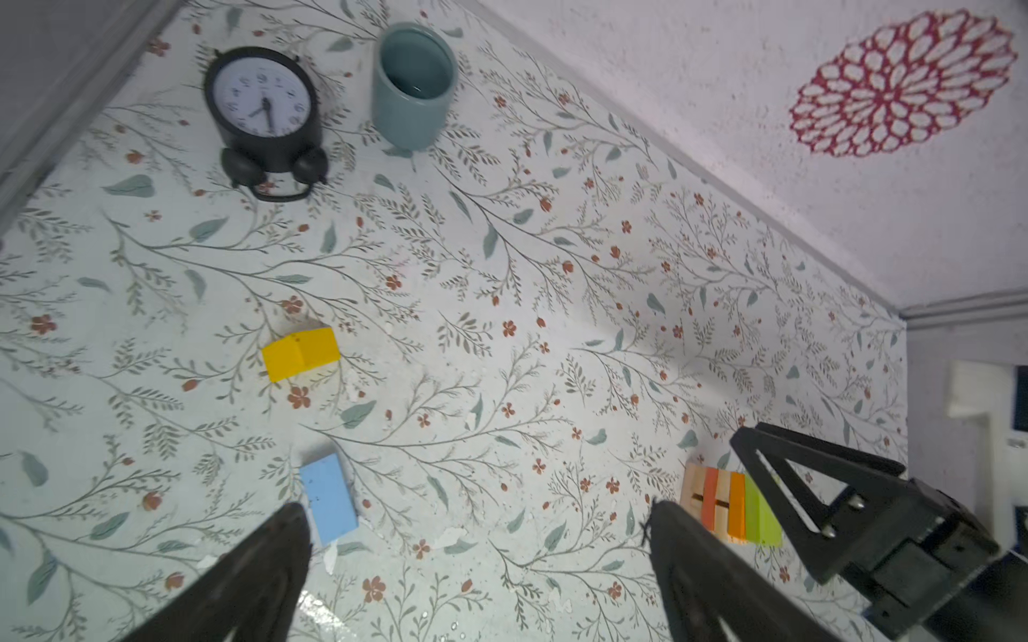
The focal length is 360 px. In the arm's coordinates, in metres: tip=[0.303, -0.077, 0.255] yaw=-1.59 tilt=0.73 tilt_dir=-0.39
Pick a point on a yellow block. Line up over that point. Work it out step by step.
Yellow block: at (308, 349)
Going straight down, the gripper lands at: (393, 434)
Offset right in the picture ≈ -0.073 m
Offset up in the picture ≈ 0.068 m
Picture right, in the arm's axes = (cos(yaw), sin(yaw)) = (cos(-1.59), sin(-1.59)) = (-0.019, -1.000)
Picture up, in the arm's axes = (-sin(yaw), cos(yaw)) = (1.000, -0.019)
Move = offset right × picture right + offset up × picture up = -0.073 × (-0.019, -1.000) + 0.068 × (1.000, -0.019) = (0.069, 0.072) m
Target = tip + move = (0.303, -0.077) + (0.069, 0.072) = (0.372, -0.005) m
Distance to move = √(0.069² + 0.072²) = 0.100 m
Already lined up (within 0.02 m)? 0.100 ≥ 0.02, so no
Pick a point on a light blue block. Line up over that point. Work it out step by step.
Light blue block: at (330, 500)
Going straight down, the gripper lands at: (393, 434)
Offset right in the picture ≈ -0.048 m
Offset up in the picture ≈ -0.045 m
Picture right, in the arm's axes = (cos(yaw), sin(yaw)) = (cos(-1.59), sin(-1.59)) = (-0.019, -1.000)
Picture up, in the arm's axes = (-sin(yaw), cos(yaw)) = (1.000, -0.019)
Move = offset right × picture right + offset up × picture up = -0.048 × (-0.019, -1.000) + (-0.045) × (1.000, -0.019) = (-0.044, 0.049) m
Target = tip + move = (0.303, -0.077) + (-0.044, 0.049) = (0.259, -0.028) m
Distance to move = √((-0.044)² + 0.049²) = 0.066 m
Already lined up (within 0.02 m)? 0.066 ≥ 0.02, so no
